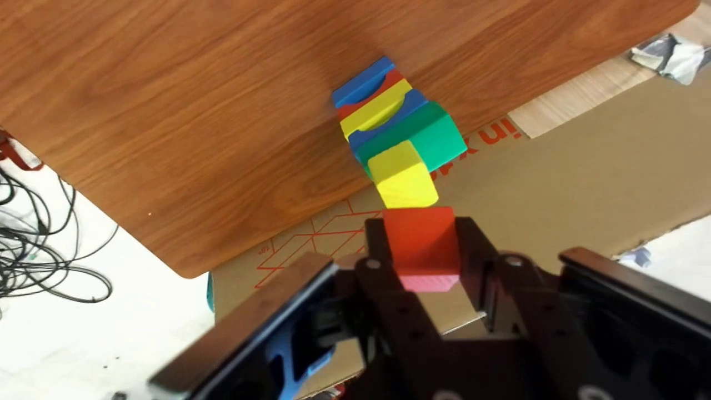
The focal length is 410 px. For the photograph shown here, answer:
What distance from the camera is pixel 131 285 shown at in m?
1.42

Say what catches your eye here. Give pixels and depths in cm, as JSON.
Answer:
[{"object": "yellow block", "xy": [403, 177], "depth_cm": 22.8}, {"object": "red block", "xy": [421, 247], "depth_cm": 16.0}]

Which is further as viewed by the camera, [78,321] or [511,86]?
[78,321]

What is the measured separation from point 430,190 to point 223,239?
0.29 metres

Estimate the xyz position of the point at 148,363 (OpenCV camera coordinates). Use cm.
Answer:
(-85.0, 66.9, 167.3)

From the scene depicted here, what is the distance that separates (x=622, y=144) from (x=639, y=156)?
0.061ft

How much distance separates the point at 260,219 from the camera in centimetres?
44.1

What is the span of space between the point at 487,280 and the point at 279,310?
0.07 metres

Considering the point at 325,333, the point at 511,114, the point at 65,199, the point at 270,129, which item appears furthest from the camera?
the point at 65,199

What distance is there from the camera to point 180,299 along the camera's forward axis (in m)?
1.50

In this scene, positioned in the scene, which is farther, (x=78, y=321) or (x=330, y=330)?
(x=78, y=321)

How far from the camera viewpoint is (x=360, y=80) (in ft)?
1.16

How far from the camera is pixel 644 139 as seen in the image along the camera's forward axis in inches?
14.47

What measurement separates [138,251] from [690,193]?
1419mm

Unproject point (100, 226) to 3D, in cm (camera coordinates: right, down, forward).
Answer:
(-78.9, 8.0, 126.3)

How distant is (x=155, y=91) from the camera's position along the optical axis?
13.54 inches

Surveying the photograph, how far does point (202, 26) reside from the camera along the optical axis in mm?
321

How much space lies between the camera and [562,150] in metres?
0.39
